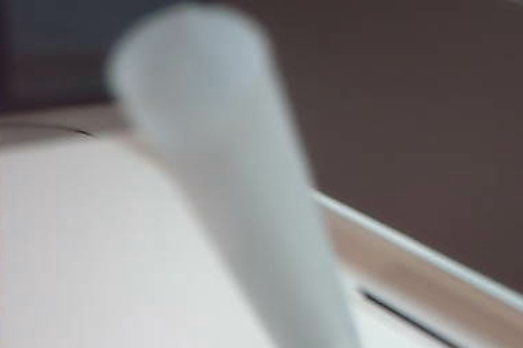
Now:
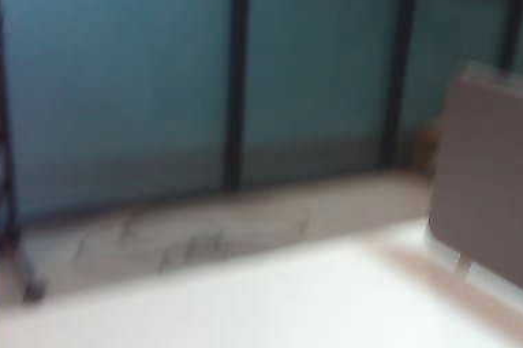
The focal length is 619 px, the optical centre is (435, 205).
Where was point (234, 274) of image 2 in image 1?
out of view
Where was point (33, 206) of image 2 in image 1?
out of view
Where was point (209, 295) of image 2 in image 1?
out of view
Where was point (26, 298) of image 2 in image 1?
out of view
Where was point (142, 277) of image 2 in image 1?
out of view
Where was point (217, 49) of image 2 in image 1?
out of view
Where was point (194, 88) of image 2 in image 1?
out of view
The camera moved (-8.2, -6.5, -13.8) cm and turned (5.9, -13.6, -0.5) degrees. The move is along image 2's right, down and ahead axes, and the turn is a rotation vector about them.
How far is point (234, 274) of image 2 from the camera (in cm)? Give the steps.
Same point in image 1: out of view, so can't triangulate
Depth by eye ≈ 101.1 cm
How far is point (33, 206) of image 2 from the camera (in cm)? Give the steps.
Same point in image 1: out of view, so can't triangulate
Depth by eye ≈ 259.1 cm
